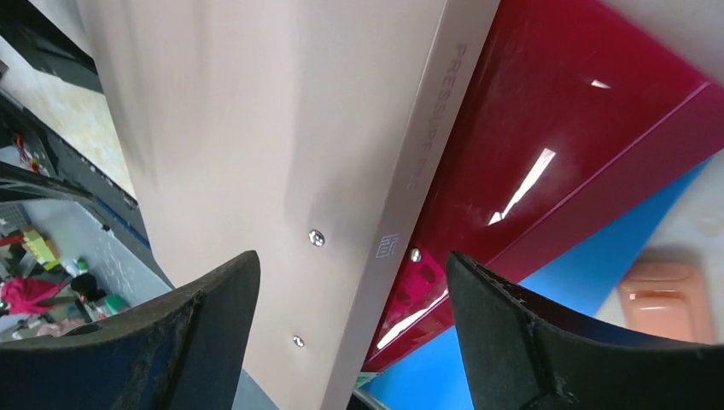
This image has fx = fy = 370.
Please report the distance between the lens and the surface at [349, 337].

19.3 cm

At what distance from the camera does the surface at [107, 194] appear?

44.2 cm

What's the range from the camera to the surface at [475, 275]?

11.4 cm

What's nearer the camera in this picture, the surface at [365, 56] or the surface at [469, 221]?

The surface at [365, 56]

